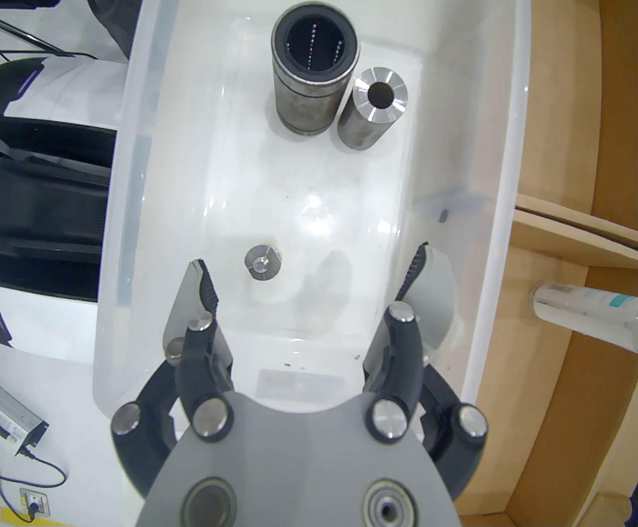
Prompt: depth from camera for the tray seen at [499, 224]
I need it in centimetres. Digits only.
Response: 12.0

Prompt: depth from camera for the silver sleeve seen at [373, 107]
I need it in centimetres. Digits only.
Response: 15.5

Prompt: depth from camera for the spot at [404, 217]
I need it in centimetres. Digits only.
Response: 21.4

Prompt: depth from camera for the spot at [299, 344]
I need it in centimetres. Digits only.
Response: 21.7

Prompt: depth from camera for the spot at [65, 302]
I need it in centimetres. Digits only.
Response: 40.9

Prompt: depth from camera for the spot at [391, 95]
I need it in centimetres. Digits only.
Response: 15.6

